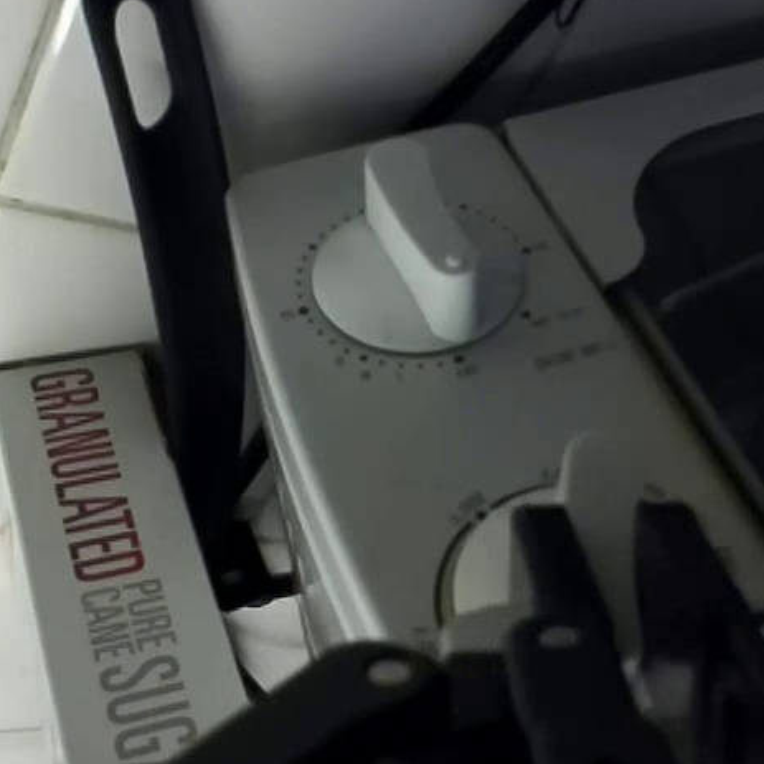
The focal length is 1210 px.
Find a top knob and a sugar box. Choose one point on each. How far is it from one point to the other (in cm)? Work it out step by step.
Top knob: at (593, 469), depth ≈ 18.4 cm
Sugar box: at (101, 543), depth ≈ 27.2 cm
Gap across the image ≈ 9.7 cm
Depth gap = 27.2 - 18.4 = 8.8 cm
Distance = √(gap across the image² + depth gap²) = √(9.7² + 8.8²) = 13.1 cm
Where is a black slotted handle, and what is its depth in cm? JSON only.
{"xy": [174, 179], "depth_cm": 25.7}
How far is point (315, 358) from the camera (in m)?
0.225
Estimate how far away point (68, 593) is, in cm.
26.4
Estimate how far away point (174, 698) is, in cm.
25.2
